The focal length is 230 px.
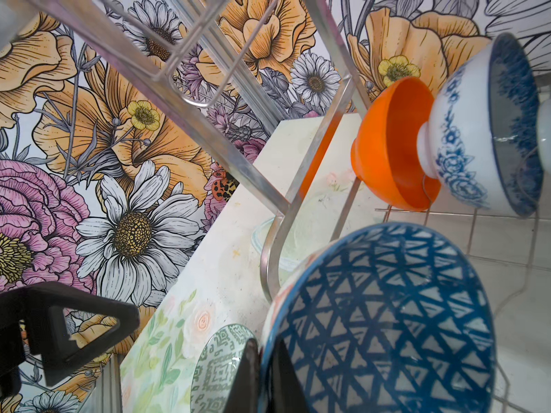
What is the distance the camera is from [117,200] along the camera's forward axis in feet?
1.651

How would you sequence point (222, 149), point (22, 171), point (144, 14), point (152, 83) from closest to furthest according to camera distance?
1. point (152, 83)
2. point (222, 149)
3. point (22, 171)
4. point (144, 14)

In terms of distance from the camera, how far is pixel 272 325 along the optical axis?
0.249ft

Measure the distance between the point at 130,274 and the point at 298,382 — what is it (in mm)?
615

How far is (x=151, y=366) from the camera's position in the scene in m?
0.443

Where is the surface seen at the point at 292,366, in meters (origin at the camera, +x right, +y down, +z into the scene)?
(0.005, 0.048, 0.071)

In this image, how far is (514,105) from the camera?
205 millimetres

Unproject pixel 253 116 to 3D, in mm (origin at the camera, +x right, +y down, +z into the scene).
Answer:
(-64, -235, 663)

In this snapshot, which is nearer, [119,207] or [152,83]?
[152,83]

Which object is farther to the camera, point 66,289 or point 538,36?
point 538,36

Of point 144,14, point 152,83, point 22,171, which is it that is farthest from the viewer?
point 144,14

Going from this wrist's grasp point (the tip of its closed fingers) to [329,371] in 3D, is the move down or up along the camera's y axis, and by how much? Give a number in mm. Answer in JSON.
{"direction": "down", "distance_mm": 27}

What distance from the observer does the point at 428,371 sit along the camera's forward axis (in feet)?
0.398

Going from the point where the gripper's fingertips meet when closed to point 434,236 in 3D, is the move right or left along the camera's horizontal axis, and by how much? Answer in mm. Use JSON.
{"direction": "right", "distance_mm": 74}

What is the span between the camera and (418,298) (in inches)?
4.98

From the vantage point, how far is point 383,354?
0.128 metres

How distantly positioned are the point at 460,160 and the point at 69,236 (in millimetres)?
638

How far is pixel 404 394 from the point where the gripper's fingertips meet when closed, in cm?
8.8

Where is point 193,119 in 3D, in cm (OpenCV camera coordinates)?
(-5.0, -4.9, 13.9)

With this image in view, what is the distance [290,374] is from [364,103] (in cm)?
27.0

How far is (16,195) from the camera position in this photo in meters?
0.406

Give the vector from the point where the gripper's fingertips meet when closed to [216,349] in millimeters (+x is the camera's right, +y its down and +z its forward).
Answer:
(-76, 130, 215)

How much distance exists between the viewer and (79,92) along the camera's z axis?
43.3 centimetres

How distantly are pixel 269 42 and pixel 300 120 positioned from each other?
0.166 meters

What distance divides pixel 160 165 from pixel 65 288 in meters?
0.425

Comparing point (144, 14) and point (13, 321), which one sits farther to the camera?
point (144, 14)

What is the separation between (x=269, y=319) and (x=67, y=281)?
0.610m
